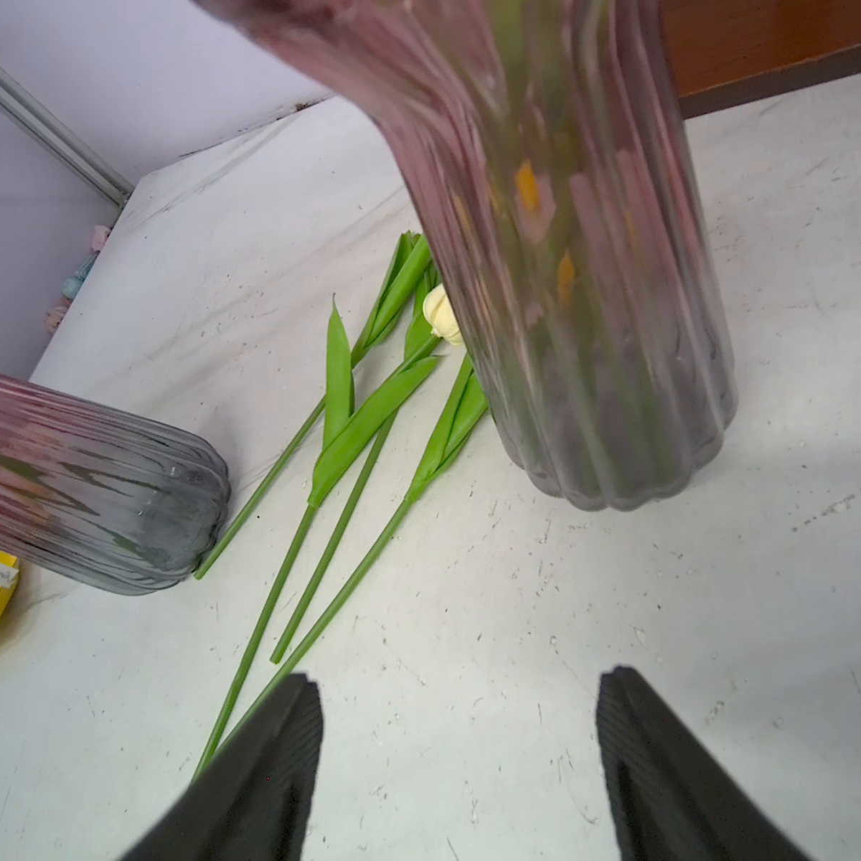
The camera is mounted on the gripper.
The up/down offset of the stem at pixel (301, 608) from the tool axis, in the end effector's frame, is 0.119 meters down.
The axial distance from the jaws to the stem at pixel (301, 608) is 0.134 meters.
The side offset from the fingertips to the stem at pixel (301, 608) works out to 0.087 meters left.
